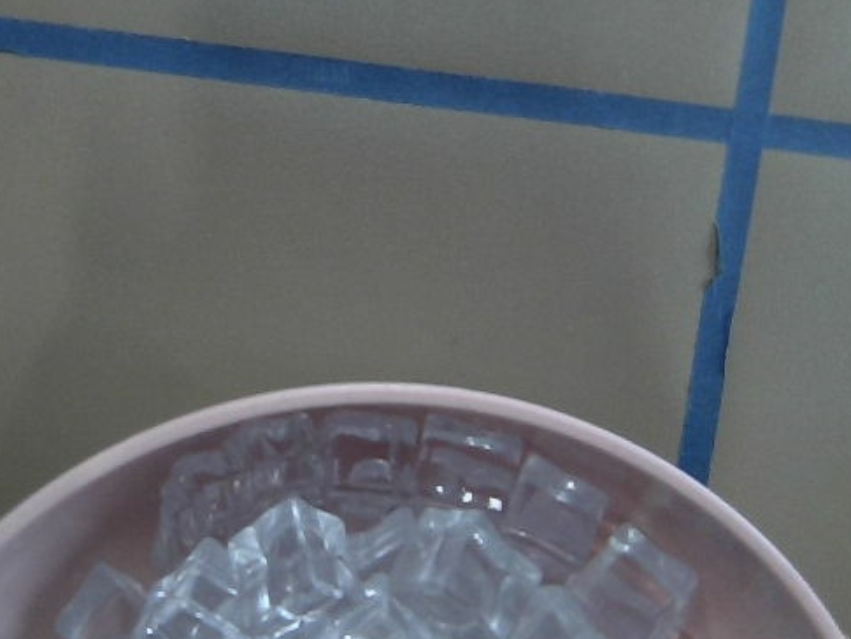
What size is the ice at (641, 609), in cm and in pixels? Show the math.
True size ≈ 2.6 cm
Endpoints: (591, 562), (671, 638)
Size in pixels = sqrt((671 - 591)^2 + (638 - 562)^2) = 110 px
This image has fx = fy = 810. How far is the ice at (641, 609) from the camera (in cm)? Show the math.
Depth = focal length * true size / size in pixels = 810 * 2.6 / 110 = 19.1 cm
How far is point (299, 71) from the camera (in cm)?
23.2
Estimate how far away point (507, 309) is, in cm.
23.8
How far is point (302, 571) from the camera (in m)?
0.186
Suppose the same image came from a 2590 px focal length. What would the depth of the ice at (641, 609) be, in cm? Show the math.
Depth = focal length * true size / size in pixels = 2590 * 2.6 / 110 = 61.2 cm
